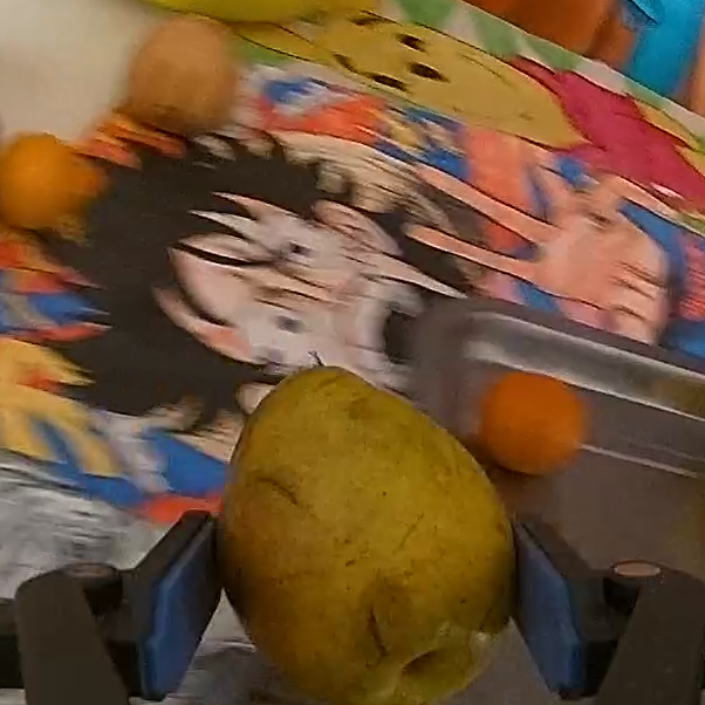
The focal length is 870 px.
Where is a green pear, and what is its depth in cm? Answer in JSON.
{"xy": [364, 553], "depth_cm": 12.4}
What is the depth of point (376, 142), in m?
0.392
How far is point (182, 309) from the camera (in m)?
0.281
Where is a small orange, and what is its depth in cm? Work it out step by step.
Pixel: (42, 180)
Opposite edges: (14, 230), (62, 141)
Span in pixels = √((62 - 14)² + (230 - 141)²) = 101 px
Physical span ≈ 3.4 cm
Depth = focal length × physical span / span in pixels = 870 × 3.4 / 101 = 29.3 cm
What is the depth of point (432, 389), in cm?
27.6
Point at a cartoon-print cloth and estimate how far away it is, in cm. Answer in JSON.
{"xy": [145, 260], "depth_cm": 29.4}
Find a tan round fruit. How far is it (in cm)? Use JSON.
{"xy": [183, 75], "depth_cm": 34.1}
